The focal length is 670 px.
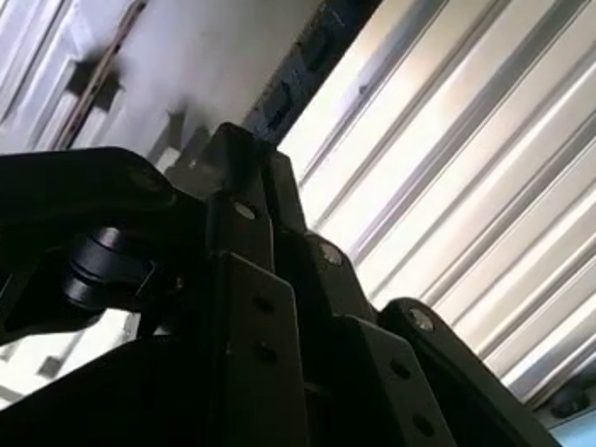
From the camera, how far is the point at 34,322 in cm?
9.7

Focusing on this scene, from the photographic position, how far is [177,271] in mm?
109

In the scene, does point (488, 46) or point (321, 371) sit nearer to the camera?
point (321, 371)

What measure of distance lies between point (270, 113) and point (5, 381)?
20.5cm

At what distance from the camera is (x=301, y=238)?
124 mm

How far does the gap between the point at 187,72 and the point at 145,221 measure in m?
0.126

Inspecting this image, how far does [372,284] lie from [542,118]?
9.1 cm

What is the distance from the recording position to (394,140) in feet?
0.814

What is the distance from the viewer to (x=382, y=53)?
23.0 centimetres

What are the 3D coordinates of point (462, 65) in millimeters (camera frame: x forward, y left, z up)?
(236, -56, 54)

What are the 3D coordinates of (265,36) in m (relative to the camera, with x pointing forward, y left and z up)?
(0.215, 0.011, 0.060)

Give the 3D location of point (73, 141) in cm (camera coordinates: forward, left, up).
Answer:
(20.5, 7.1, 2.6)

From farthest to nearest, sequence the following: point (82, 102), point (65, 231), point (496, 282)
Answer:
point (496, 282), point (82, 102), point (65, 231)

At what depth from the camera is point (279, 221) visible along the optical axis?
5.07 inches

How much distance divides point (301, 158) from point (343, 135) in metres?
0.018

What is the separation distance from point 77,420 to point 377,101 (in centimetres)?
18.7

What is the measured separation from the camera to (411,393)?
8.8 cm

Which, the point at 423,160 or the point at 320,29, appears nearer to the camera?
the point at 320,29

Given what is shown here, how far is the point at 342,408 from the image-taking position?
0.089 metres

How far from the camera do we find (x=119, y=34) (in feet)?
0.676

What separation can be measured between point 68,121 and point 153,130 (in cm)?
3.3

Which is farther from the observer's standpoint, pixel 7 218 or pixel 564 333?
pixel 564 333

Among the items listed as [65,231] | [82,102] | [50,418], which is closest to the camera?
[50,418]
